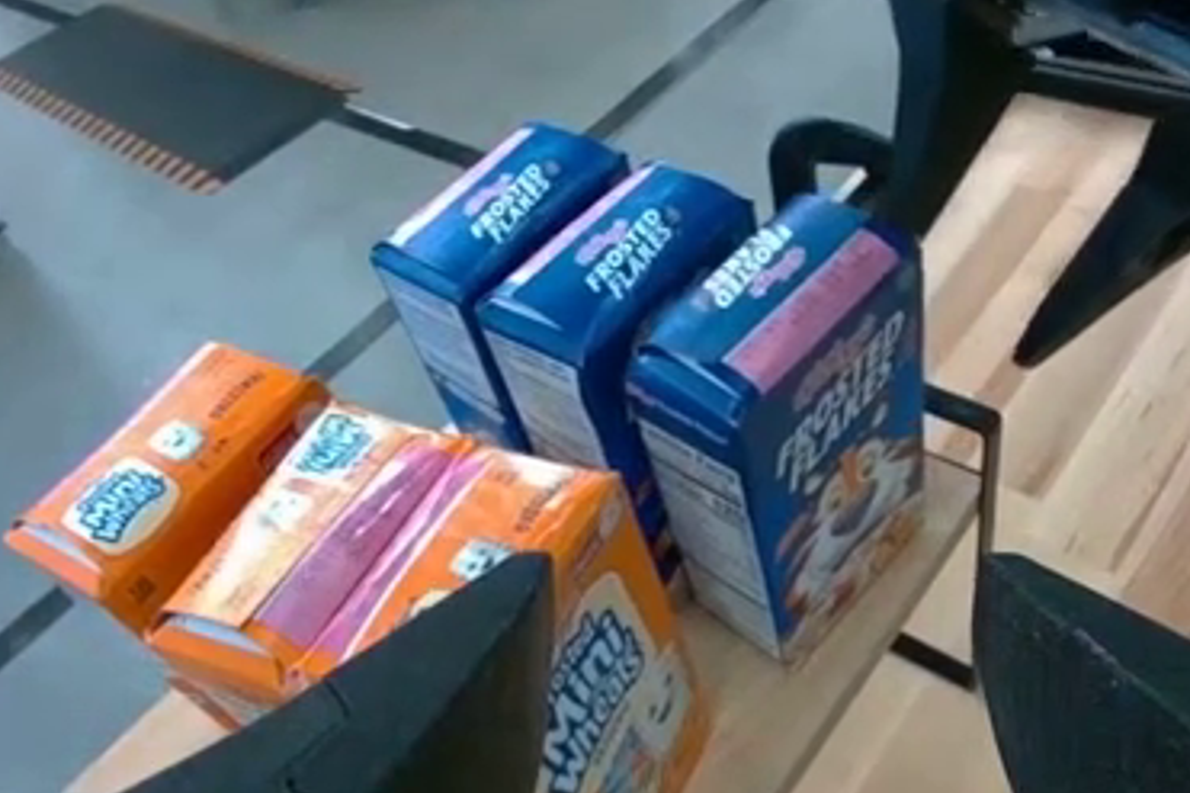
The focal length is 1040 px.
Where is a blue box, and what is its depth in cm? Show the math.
Location: (553, 171)
Endpoints: (436, 388), (528, 128)
Size in the image = √((528 − 436)² + (388 − 128)²) = 276 px
Physical size ≈ 8.6 cm
Distance = focal length × physical size ÷ size in the image = 1040 × 8.6 ÷ 276 = 32.4 cm
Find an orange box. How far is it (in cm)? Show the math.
Location: (117, 531)
Endpoints: (71, 587), (253, 358)
Size in the image = √((253 − 71)² + (587 − 358)²) = 293 px
Physical size ≈ 6.9 cm
Distance = focal length × physical size ÷ size in the image = 1040 × 6.9 ÷ 293 = 24.5 cm
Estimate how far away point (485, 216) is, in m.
0.296
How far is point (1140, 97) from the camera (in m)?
0.710
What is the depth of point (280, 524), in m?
0.229
